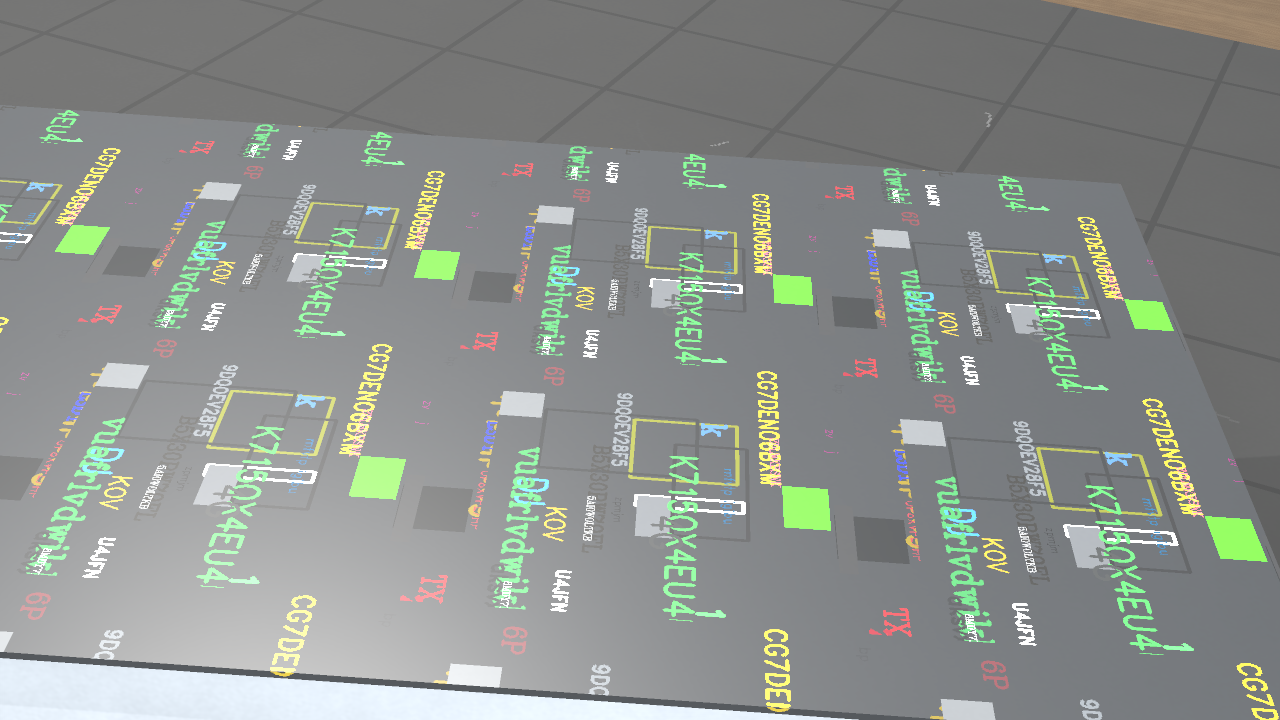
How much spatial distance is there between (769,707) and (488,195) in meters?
0.130

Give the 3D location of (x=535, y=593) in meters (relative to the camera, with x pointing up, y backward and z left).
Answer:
(-0.029, -0.218, 0.013)

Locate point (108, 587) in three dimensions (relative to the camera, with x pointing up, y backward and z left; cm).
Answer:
(-2.8, -21.4, 6.5)

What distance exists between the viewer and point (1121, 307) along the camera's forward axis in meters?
0.285

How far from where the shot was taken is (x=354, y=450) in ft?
0.789

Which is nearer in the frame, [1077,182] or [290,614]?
[290,614]

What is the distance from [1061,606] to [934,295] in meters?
0.076

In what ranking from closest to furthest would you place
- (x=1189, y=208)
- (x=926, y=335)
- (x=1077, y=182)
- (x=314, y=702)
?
(x=314, y=702)
(x=926, y=335)
(x=1077, y=182)
(x=1189, y=208)

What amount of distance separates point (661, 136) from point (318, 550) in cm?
17.7

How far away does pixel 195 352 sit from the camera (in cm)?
25.9

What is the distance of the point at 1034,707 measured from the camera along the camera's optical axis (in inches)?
8.10

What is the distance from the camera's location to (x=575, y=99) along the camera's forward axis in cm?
39.0

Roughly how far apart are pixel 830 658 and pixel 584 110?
0.657 ft

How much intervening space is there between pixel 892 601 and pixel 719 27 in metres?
0.238

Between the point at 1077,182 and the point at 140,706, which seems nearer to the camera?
the point at 140,706

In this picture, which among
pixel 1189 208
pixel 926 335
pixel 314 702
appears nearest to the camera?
pixel 314 702

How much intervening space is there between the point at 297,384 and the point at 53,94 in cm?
15.8

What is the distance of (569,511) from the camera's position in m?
0.232

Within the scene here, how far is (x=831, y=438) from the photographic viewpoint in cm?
24.9

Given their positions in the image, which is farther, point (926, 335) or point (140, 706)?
point (926, 335)

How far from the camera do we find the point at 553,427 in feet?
0.813

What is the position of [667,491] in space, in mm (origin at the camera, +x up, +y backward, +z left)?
(-18, -237, -4)

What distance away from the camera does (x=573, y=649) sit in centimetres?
21.0
